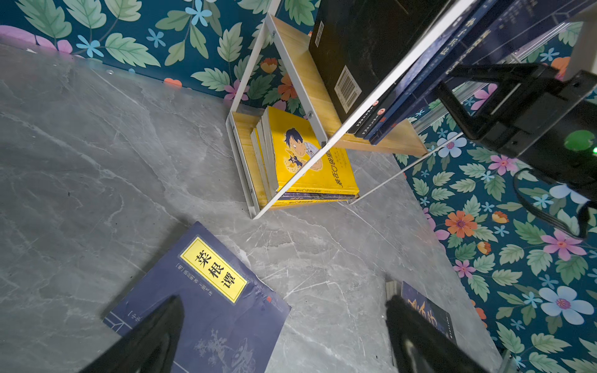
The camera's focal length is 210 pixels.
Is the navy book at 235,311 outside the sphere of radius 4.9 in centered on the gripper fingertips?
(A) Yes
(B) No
(A)
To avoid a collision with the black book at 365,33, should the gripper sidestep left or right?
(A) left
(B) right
(A)
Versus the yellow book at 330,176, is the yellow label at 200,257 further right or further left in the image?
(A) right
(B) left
(B)
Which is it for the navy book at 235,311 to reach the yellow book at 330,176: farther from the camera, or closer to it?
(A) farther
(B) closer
(A)
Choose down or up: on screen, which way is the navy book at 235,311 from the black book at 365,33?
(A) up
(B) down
(B)
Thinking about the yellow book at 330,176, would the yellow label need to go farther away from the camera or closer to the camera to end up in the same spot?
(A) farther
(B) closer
(A)
